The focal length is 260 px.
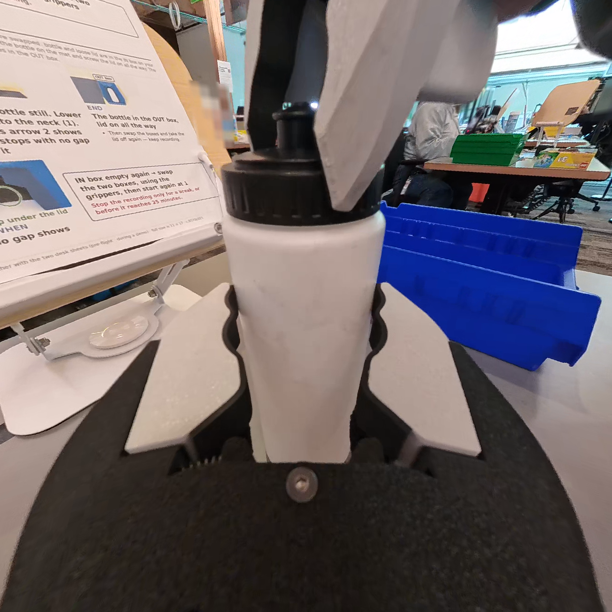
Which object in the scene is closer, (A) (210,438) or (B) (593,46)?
(A) (210,438)

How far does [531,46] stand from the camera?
14.203 ft

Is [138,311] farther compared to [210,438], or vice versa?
[138,311]

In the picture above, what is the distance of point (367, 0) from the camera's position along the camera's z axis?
0.05 meters

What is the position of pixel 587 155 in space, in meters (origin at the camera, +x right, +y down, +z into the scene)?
(1.211, -0.648, 1.105)

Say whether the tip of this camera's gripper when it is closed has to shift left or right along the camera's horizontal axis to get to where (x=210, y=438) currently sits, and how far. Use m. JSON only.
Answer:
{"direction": "left", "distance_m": 0.023}

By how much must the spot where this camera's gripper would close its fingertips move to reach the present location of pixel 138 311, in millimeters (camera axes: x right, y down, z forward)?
(-234, 18, 218)

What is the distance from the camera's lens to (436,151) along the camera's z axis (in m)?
1.67

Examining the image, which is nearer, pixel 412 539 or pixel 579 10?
pixel 412 539

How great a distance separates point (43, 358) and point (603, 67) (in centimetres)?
703.2

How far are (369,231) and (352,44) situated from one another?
0.162 feet

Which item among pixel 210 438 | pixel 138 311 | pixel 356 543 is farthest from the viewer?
pixel 138 311

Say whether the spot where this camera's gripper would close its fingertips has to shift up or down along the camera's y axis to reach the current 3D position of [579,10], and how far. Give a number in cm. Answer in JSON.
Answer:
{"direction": "up", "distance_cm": 15.3}

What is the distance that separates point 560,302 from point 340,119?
26.1 centimetres

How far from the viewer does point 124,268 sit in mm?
206

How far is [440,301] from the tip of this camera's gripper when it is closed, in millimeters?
212

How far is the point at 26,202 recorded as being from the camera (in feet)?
0.60

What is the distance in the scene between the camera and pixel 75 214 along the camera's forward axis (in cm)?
19.9

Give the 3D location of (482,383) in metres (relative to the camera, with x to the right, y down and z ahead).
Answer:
(0.051, 0.022, 0.074)

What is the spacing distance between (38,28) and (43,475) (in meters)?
0.35

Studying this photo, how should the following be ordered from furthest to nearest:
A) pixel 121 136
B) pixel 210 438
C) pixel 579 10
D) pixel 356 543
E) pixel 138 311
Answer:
pixel 138 311 > pixel 121 136 > pixel 579 10 > pixel 210 438 > pixel 356 543

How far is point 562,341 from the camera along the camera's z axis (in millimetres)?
233

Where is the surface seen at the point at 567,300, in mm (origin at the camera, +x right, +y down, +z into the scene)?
(217, -5, 214)

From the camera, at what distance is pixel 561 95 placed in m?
1.69

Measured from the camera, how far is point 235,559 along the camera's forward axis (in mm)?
40

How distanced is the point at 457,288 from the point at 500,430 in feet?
0.78

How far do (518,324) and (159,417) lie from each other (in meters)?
0.30
